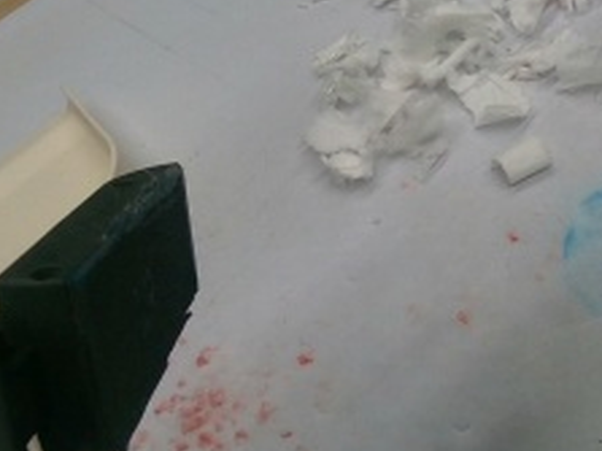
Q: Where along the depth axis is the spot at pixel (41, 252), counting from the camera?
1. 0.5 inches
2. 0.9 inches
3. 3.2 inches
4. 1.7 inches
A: 3
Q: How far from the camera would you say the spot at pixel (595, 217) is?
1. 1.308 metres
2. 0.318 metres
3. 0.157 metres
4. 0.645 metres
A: 3
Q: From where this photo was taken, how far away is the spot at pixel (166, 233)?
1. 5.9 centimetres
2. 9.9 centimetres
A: 2
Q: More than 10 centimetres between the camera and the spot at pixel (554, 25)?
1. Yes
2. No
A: 1
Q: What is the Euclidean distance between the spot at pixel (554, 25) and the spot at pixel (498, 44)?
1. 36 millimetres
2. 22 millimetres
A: 2
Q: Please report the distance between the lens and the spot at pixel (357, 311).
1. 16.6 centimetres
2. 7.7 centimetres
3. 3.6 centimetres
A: 1
